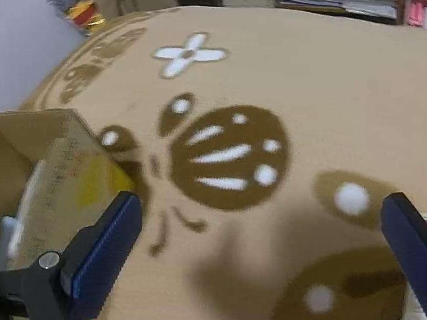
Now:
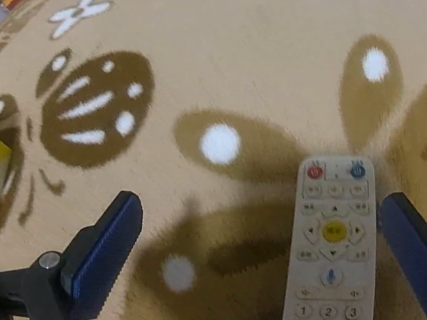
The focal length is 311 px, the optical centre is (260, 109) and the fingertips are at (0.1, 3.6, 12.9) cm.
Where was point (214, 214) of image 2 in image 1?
[348, 253]
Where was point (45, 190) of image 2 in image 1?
[182, 227]
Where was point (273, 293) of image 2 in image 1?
[391, 311]
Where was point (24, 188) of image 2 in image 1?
[153, 222]
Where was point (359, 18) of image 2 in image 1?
out of view
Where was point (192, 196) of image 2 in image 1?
[331, 239]
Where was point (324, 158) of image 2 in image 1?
out of view
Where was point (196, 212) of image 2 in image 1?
[334, 252]
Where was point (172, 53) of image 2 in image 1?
[301, 115]
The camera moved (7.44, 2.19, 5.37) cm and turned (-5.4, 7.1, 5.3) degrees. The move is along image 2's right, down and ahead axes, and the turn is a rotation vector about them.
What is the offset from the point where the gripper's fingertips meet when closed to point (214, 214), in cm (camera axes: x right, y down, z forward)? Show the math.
Match in image 1: (348, 253)
Lens distortion: too large to triangulate
Depth ≈ 16.8 cm
Right of the camera ≈ -2.6 cm
Down from the camera ≈ 6.0 cm
From the fingertips = (right, down, depth) - fingertips = (-2.6, 6.0, 16.8) - (0.1, 3.6, 12.9) = (-2.7, 2.4, 3.9) cm
Between the fingers? no
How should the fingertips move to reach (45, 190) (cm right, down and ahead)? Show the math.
Match in image 1: (182, 227)
Lens distortion: too large to triangulate
Depth ≈ 18.6 cm
Right of the camera ≈ -16.1 cm
Down from the camera ≈ 6.1 cm
From the fingertips = (right, down, depth) - fingertips = (-16.1, 6.1, 18.6) - (0.1, 3.6, 12.9) = (-16.2, 2.5, 5.7) cm
Between the fingers? no
